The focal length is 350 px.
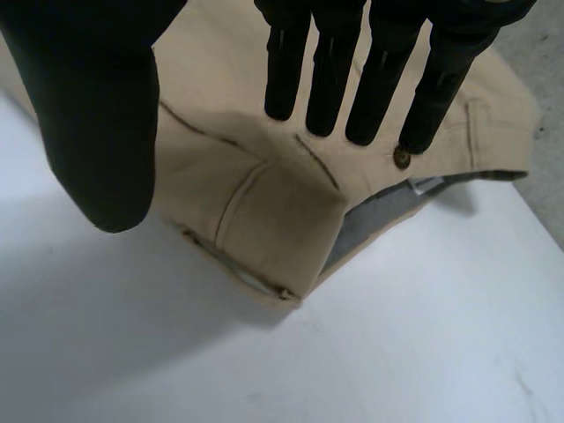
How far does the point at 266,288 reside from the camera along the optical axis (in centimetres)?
16.1

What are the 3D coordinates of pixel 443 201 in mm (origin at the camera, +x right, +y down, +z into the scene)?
(162, -7, 341)

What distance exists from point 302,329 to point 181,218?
75 mm

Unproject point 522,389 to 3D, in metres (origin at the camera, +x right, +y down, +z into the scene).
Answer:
(0.174, 0.129, 0.245)

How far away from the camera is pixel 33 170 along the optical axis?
0.130m

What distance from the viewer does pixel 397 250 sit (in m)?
0.244

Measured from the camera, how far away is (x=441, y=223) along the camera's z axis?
1.020 ft

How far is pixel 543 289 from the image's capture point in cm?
38.3

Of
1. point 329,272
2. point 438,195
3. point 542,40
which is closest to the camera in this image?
point 329,272

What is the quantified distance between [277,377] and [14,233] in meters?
0.110

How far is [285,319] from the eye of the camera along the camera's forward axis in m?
0.160

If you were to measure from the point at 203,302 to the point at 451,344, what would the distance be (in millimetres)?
173

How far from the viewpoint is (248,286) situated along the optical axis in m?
0.156

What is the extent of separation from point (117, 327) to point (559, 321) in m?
0.431

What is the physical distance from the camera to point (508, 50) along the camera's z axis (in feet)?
1.803

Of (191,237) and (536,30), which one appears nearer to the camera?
(191,237)

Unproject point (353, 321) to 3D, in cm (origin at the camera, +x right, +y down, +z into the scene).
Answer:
(4.0, 6.0, 18.5)

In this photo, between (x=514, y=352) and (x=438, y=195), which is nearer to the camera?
(x=514, y=352)

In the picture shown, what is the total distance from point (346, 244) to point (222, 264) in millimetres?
88

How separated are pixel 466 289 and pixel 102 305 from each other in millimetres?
264

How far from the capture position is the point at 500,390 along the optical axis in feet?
0.751

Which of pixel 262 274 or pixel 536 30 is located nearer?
pixel 262 274

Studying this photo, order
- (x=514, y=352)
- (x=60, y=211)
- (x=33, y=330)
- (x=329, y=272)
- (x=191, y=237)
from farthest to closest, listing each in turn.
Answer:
1. (x=514, y=352)
2. (x=329, y=272)
3. (x=191, y=237)
4. (x=60, y=211)
5. (x=33, y=330)
